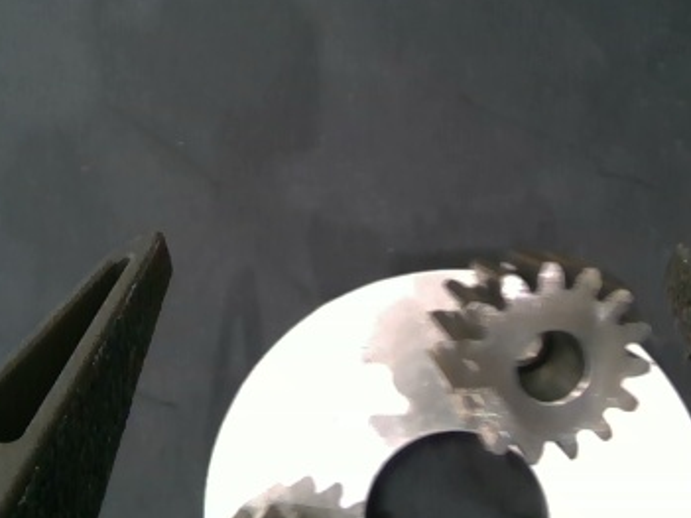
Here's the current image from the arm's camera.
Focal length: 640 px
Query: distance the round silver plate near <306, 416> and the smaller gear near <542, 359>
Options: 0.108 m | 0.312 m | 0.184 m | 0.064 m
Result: 0.064 m
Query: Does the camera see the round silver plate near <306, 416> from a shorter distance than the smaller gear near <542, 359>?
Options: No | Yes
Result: No
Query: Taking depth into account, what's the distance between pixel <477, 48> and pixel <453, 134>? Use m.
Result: 0.026 m
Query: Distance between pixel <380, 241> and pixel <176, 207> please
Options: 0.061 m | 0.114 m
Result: 0.061 m
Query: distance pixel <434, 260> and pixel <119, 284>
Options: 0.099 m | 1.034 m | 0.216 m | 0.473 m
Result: 0.099 m
